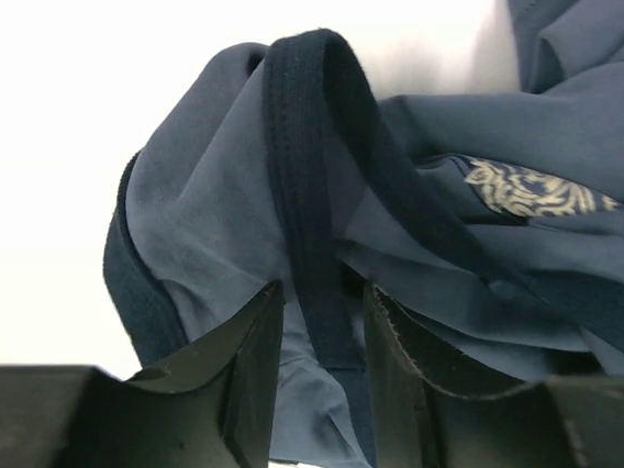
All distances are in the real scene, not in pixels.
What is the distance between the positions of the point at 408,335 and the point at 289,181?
52 mm

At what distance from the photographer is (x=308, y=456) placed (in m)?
0.18

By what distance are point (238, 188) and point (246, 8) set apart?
0.09m

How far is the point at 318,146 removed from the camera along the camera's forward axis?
115mm

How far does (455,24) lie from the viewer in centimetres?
16.1

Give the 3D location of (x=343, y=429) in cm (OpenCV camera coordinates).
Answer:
(1.3, 8.1, 17.6)

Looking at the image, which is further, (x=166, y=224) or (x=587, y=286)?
(x=166, y=224)

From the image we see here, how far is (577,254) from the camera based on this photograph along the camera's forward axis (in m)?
0.11

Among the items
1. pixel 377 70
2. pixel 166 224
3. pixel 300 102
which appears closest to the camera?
pixel 300 102

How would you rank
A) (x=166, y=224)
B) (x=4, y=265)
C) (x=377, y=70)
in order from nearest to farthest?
(x=166, y=224) → (x=377, y=70) → (x=4, y=265)

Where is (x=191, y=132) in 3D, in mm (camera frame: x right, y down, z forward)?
(-37, -31, 133)

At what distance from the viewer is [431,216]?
12.7 cm

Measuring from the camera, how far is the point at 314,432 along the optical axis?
0.579 ft

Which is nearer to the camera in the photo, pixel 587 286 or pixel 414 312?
pixel 587 286

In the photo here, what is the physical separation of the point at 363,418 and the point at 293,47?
0.13 metres

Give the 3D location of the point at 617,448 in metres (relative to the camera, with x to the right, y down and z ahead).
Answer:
(0.022, 0.015, 0.029)

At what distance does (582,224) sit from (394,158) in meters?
0.06

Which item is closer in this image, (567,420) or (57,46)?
(567,420)

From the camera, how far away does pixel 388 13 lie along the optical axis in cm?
16.4

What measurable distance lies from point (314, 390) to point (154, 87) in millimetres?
144

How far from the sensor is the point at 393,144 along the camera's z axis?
128 mm

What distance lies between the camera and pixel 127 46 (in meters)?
0.18

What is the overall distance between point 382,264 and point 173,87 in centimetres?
11.8
